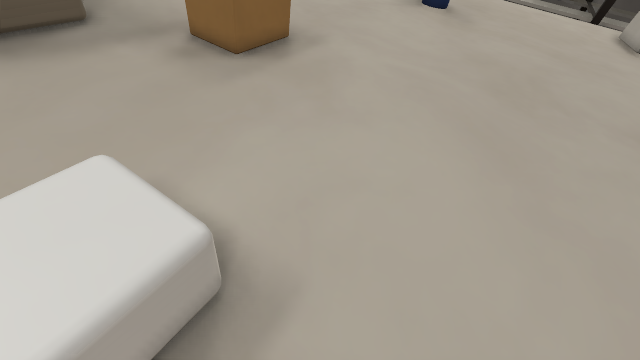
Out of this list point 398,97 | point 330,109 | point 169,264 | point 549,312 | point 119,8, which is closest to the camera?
point 169,264

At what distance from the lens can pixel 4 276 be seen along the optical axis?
157 mm

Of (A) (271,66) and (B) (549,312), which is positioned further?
(A) (271,66)

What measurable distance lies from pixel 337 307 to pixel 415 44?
0.778 metres

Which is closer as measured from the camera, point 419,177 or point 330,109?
point 419,177

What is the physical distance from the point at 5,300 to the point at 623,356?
461 mm

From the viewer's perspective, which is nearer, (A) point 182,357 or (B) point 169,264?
(B) point 169,264

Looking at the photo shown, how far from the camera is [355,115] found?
49.8cm

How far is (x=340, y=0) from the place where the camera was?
1.045m

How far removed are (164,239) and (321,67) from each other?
20.58 inches

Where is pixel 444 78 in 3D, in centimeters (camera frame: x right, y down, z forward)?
(28.4, -23.2, 66.7)

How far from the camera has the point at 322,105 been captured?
507 millimetres

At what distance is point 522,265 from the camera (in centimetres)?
32.1

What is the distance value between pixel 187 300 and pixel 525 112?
68.4cm

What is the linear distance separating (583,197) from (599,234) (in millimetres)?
71

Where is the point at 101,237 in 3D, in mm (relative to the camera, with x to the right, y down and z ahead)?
(-135, 36, 181)

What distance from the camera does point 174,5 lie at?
0.767m

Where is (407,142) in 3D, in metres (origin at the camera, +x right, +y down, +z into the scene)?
(0.138, -0.059, 0.461)

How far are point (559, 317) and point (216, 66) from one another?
617 mm

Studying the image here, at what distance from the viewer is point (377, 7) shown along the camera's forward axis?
1.047 metres

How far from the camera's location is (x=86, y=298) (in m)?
0.155

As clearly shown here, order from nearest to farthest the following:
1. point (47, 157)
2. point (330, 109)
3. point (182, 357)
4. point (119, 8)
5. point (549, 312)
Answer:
1. point (182, 357)
2. point (549, 312)
3. point (47, 157)
4. point (330, 109)
5. point (119, 8)

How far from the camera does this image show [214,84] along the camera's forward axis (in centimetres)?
50.7
